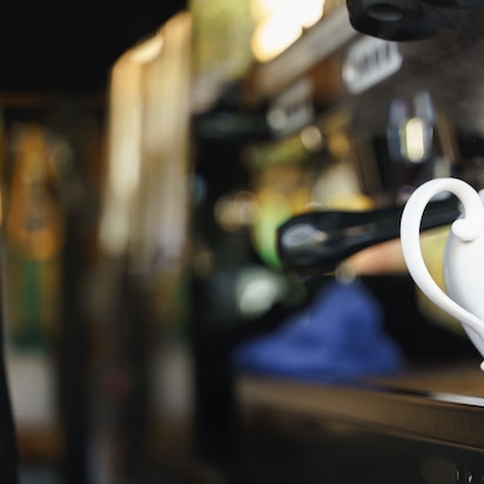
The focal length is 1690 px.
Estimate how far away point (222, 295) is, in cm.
182.3
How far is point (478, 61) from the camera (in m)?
1.04
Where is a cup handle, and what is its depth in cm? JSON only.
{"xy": [462, 234], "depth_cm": 88.9}
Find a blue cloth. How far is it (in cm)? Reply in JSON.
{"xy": [325, 340], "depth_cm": 153.7}
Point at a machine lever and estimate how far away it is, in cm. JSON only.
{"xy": [348, 233], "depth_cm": 103.0}
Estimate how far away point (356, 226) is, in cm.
103.0
